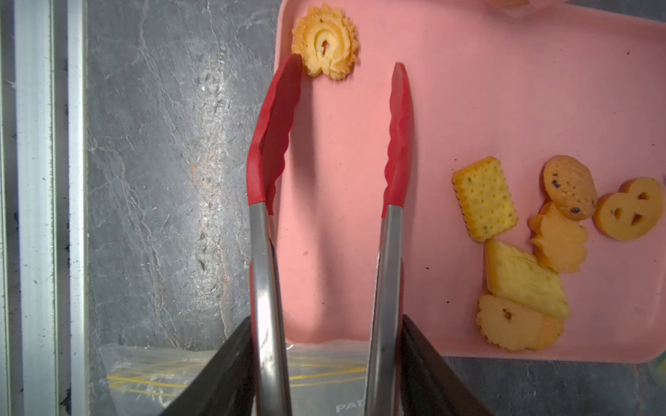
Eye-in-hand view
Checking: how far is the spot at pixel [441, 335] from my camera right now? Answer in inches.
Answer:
Around 6.6 in.
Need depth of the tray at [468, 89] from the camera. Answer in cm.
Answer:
It's about 15.8 cm away.
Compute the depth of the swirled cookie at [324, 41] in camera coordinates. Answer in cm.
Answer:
Looks like 14.7 cm.
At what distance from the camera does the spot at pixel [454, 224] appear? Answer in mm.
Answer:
The depth is 165 mm.
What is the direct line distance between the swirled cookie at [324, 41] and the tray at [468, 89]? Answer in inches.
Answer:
It comes to 4.0 in.
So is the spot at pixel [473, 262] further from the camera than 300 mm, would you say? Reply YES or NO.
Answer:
NO
